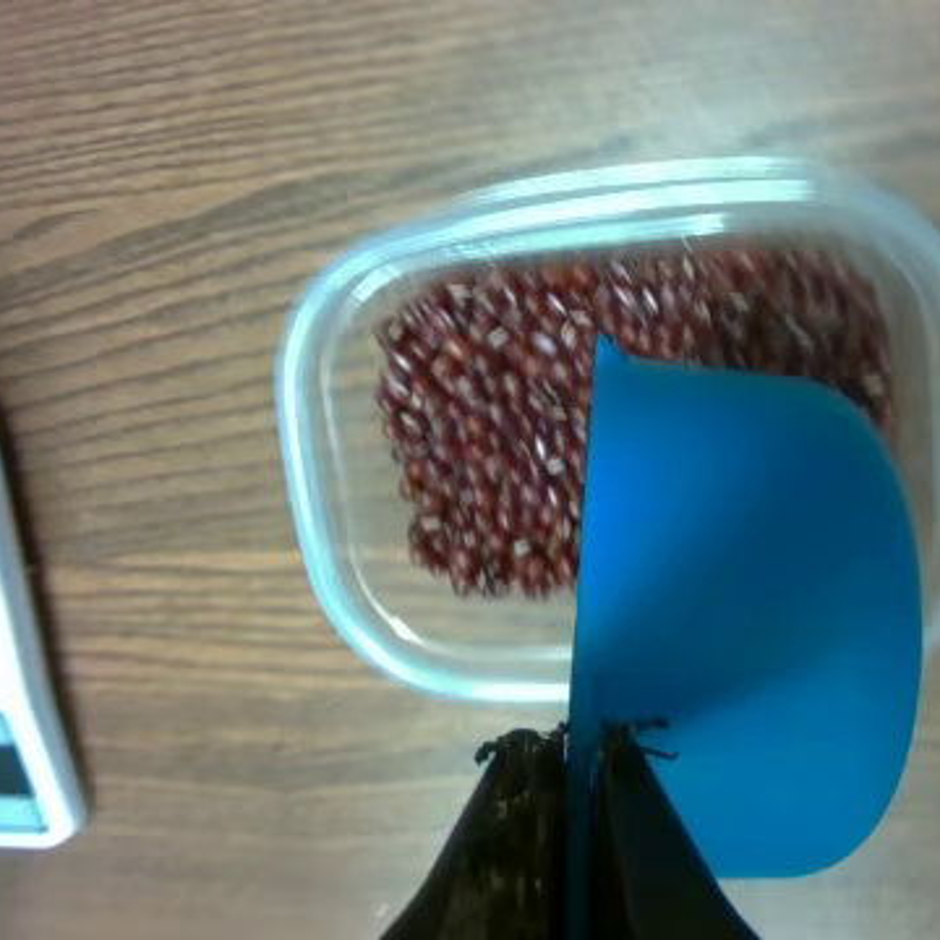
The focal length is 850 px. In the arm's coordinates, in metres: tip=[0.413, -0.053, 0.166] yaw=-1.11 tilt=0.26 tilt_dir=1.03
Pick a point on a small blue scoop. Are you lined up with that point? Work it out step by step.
Small blue scoop: pixel (745, 591)
Spot straight below the gripper: (674, 465)
Offset right in the picture: about 0.017 m
Offset up in the picture: about 0.018 m, after correcting for the viewing angle (in raw pixels, the point is below the landing spot)
Picture right, in the arm's axes = (cos(yaw), sin(yaw)) = (cos(-1.11), sin(-1.11)) = (0.445, -0.896)
Picture up, in the arm's axes = (-sin(yaw), cos(yaw)) = (0.896, 0.445)
Move = offset right * picture right + offset up * picture up = 0.017 * (0.445, -0.896) + 0.018 * (0.896, 0.445) = (0.024, -0.007) m
Goal = tip + move = (0.413, -0.053) + (0.024, -0.007) = (0.437, -0.060) m
Length of the move = sqrt(0.024^2 + (-0.007)^2) = 0.025 m
Lined up (within 0.02 m)? 0.025 >= 0.02, so no
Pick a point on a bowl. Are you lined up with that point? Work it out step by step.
Bowl: pixel (468, 667)
Spot straight below the gripper: (674, 465)
Offset right in the picture: about -0.046 m
Offset up in the picture: about -0.039 m
Picture right, in the arm's axes = (cos(yaw), sin(yaw)) = (cos(-1.11), sin(-1.11)) = (0.445, -0.896)
Picture up, in the arm's axes = (-sin(yaw), cos(yaw)) = (0.896, 0.445)
Move = offset right * picture right + offset up * picture up = -0.046 * (0.445, -0.896) + (-0.039) * (0.896, 0.445) = (-0.055, 0.024) m
Goal = tip + move = (0.413, -0.053) + (-0.055, 0.024) = (0.358, -0.029) m
Length of the move = sqrt((-0.055)^2 + 0.024^2) = 0.060 m
Lined up (within 0.02 m)? 0.060 >= 0.02, so no
